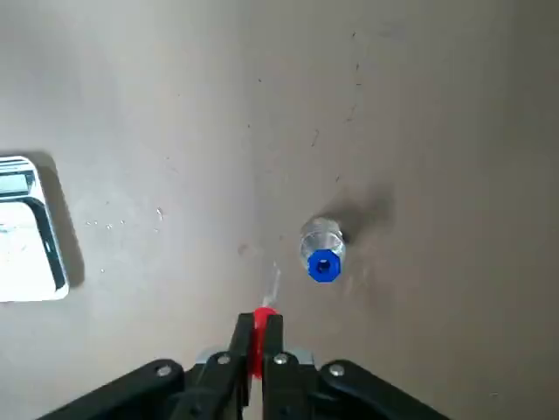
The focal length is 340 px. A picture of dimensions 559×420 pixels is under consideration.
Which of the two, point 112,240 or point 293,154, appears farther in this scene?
point 112,240

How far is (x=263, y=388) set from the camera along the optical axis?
0.101m

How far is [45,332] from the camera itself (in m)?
0.527

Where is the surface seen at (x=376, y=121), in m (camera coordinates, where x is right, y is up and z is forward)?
(0.119, 0.112, 0.418)

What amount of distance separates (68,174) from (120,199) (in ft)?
0.256

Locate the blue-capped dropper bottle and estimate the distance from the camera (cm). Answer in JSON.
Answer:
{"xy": [320, 234], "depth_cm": 39.7}

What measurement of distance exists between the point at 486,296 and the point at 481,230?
0.098m

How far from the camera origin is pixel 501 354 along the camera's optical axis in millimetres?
491

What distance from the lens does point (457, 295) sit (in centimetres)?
47.1

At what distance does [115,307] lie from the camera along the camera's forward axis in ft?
1.666

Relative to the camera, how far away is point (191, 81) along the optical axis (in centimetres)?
41.9

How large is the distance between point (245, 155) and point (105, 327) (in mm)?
348

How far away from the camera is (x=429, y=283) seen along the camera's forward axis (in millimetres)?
468

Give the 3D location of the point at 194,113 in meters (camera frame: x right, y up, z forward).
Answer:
(-0.109, 0.124, 0.428)

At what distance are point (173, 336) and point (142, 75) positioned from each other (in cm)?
37.3

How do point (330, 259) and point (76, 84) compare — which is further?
point (76, 84)

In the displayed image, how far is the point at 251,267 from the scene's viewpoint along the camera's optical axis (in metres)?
0.478
